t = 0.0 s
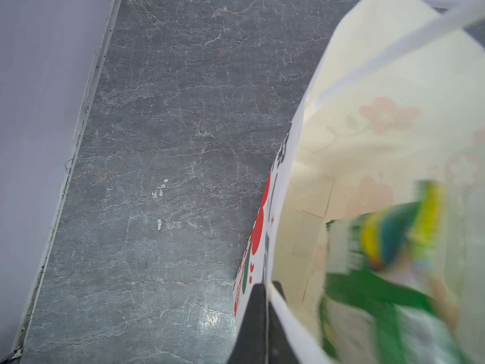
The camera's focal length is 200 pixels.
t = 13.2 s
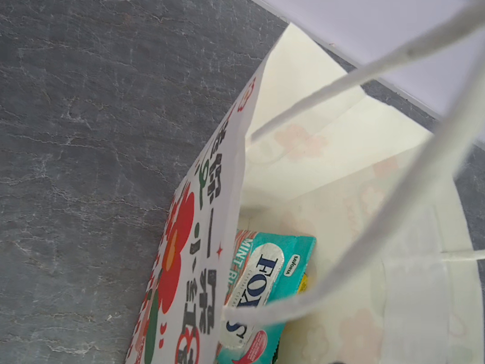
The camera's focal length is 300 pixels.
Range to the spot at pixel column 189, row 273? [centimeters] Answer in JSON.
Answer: {"value_cm": 17}
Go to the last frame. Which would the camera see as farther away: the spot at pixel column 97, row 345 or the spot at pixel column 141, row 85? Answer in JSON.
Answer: {"value": "spot at pixel column 141, row 85"}
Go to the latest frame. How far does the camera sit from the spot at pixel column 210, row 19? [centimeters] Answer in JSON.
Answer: {"value_cm": 50}
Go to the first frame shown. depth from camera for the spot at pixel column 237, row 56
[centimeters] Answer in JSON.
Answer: {"value_cm": 40}
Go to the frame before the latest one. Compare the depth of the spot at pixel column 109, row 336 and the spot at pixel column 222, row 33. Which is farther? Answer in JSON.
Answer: {"value": "spot at pixel column 222, row 33"}
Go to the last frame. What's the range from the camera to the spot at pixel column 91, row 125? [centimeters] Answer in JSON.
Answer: {"value_cm": 37}
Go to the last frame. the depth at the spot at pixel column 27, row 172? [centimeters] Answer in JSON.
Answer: {"value_cm": 33}
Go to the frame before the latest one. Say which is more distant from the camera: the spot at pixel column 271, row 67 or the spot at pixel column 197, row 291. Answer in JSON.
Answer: {"value": "spot at pixel column 271, row 67"}
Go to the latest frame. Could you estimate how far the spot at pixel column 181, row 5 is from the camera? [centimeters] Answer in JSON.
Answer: {"value_cm": 48}
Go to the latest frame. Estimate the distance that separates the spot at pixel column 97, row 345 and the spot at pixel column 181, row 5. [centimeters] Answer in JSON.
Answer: {"value_cm": 45}
